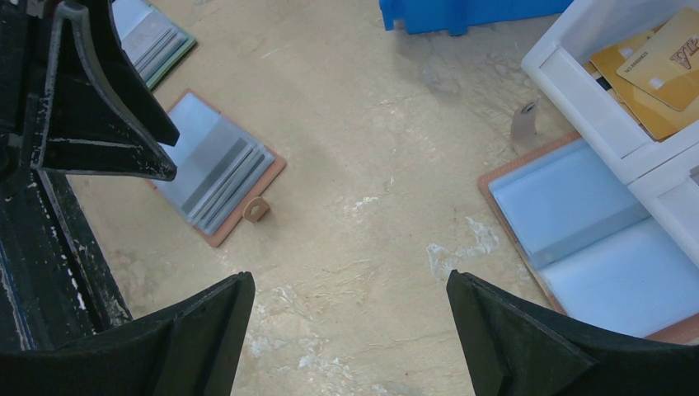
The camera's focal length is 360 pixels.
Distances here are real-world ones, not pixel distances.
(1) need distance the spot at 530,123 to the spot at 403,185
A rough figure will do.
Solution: 0.11 m
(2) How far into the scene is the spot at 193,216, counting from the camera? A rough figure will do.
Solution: 0.33 m
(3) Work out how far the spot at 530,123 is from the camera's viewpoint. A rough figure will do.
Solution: 0.28 m
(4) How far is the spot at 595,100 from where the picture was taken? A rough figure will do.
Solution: 0.25 m
